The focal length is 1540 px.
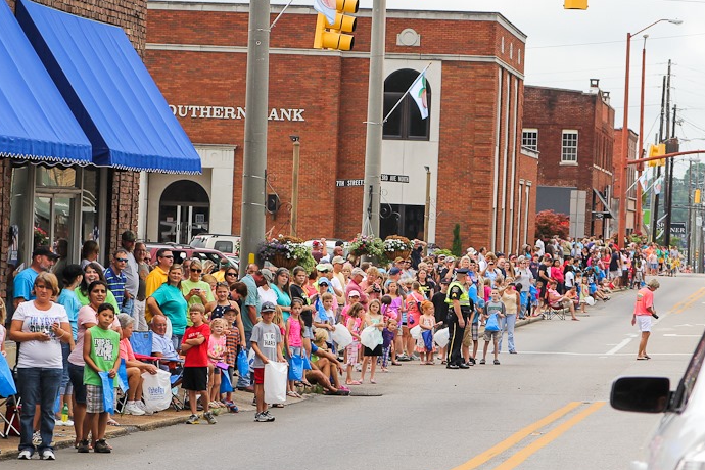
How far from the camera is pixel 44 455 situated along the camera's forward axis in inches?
546

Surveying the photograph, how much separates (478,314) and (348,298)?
457cm

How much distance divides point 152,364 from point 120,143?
4.23 meters

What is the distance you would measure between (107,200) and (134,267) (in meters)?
3.61

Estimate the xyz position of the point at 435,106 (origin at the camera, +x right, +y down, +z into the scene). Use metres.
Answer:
(3.09, -4.76, 57.28)

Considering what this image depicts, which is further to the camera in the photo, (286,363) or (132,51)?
(132,51)

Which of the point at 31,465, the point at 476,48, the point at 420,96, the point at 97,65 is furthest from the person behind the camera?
the point at 476,48

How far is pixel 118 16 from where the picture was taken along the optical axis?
76.7 feet

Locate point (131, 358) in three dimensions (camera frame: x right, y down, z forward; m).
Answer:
(-2.44, 1.36, 16.97)

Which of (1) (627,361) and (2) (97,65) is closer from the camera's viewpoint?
(2) (97,65)

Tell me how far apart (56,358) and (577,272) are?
38.3 m

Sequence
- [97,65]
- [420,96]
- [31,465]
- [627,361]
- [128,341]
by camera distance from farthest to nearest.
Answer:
[420,96] > [627,361] > [97,65] > [128,341] > [31,465]

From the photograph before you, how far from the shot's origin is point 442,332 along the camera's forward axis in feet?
92.0

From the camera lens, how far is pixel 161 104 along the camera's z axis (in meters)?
23.3

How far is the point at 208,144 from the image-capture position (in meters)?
56.3

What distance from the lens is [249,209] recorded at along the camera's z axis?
21.2 m

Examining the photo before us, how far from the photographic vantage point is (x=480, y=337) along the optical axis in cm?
3264

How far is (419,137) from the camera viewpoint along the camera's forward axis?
57.7m

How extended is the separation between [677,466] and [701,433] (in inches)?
4.9

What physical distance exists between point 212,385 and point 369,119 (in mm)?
12760

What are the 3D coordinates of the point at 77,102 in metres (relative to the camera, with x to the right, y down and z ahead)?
(-3.65, -1.75, 20.25)

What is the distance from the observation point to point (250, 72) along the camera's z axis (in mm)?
20858

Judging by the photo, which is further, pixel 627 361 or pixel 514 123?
pixel 514 123
